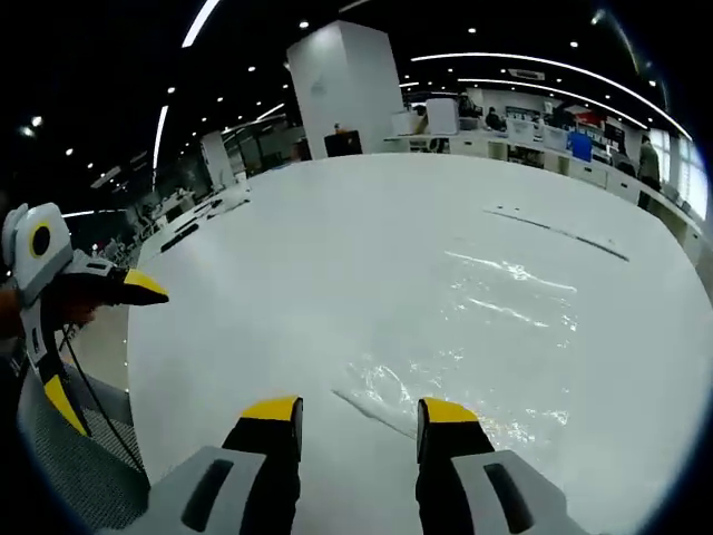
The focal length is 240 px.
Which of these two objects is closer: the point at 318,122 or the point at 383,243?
the point at 383,243

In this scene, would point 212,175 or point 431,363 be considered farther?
point 212,175

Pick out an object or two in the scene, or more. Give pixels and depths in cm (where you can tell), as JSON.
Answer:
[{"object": "bag", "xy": [490, 334], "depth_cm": 17.1}, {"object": "strip", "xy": [557, 229]}]

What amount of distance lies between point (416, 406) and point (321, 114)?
284.7 cm

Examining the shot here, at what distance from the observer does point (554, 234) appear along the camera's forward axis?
267 millimetres

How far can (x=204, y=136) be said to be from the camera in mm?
3669

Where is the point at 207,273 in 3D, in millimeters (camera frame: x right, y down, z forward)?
(-267, -20, 358)

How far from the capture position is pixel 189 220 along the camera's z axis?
825mm

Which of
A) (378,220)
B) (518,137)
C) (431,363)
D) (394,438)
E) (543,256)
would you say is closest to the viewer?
(394,438)

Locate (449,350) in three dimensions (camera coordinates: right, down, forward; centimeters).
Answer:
(7.2, 5.2, 17.0)

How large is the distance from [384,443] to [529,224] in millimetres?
374

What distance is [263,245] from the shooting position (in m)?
0.39

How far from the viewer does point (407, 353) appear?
0.579ft

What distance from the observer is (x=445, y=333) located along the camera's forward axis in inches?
7.23

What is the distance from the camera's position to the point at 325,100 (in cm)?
197.3

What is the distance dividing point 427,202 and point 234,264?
1.208ft

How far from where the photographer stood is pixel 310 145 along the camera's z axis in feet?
8.16

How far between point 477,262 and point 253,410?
26.0 cm
